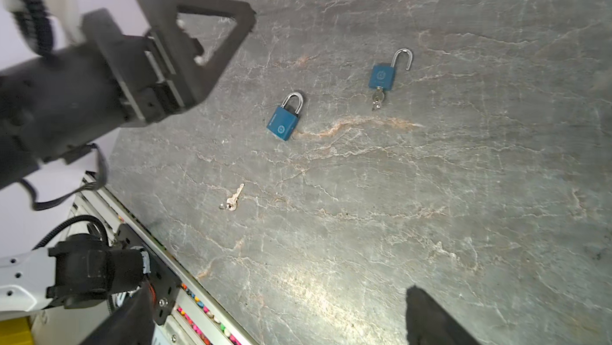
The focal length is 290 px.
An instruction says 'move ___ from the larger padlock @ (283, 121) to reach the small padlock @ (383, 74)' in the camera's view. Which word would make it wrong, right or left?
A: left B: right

A: left

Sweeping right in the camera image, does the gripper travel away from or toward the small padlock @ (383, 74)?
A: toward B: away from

A: toward

